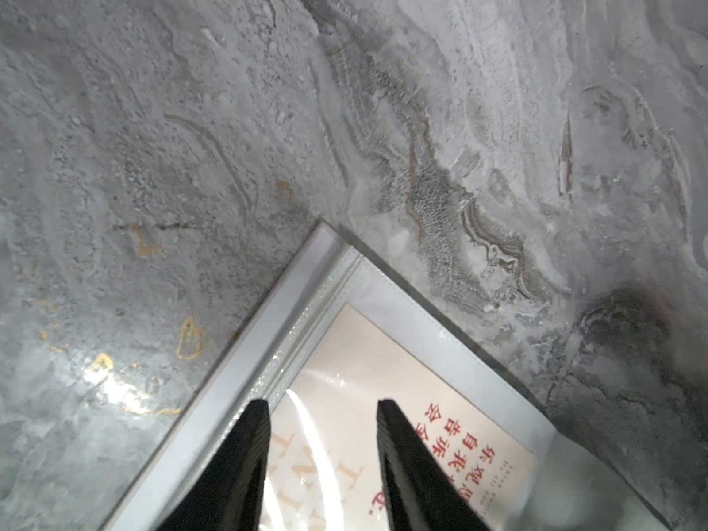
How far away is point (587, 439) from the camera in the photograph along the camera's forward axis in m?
0.23

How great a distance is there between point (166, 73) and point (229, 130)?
0.104 ft

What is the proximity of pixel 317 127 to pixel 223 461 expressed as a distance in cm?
12.8

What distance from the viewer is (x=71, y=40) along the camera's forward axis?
0.326ft

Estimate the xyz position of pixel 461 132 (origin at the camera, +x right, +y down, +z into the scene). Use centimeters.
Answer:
(6.1, -7.2, 17.5)

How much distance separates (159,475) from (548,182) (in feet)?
0.85

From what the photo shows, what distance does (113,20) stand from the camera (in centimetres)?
10.4

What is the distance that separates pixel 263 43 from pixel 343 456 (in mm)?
182

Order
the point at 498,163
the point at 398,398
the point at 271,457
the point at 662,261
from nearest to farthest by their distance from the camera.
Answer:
the point at 271,457 < the point at 398,398 < the point at 498,163 < the point at 662,261

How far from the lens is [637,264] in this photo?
0.24 m

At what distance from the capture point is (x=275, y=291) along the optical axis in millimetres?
133

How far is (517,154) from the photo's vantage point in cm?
19.3

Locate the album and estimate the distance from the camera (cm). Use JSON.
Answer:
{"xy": [390, 294], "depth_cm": 14.7}

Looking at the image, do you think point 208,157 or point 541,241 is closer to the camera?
point 208,157

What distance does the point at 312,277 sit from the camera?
5.44 inches

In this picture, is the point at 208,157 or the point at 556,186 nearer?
the point at 208,157

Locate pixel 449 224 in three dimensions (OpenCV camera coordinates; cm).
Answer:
(5.3, -2.2, 17.4)

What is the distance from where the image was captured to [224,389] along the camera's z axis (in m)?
0.12
